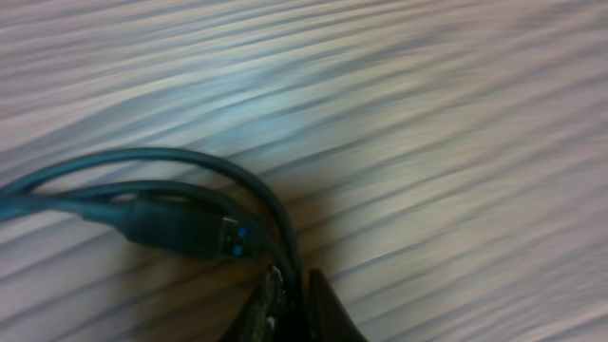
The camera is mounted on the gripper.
(1) How far away from the viewer does pixel <377, 55> sit?
a. 5.8 centimeters b. 11.2 centimeters
Solution: b. 11.2 centimeters
(2) i need the depth for pixel <118, 128>
a. 4.9 centimeters b. 18.7 centimeters c. 9.6 centimeters
Solution: c. 9.6 centimeters
(3) Quick one: depth of pixel <380, 328>?
a. 26.9 centimeters b. 10.6 centimeters c. 16.9 centimeters
Solution: b. 10.6 centimeters
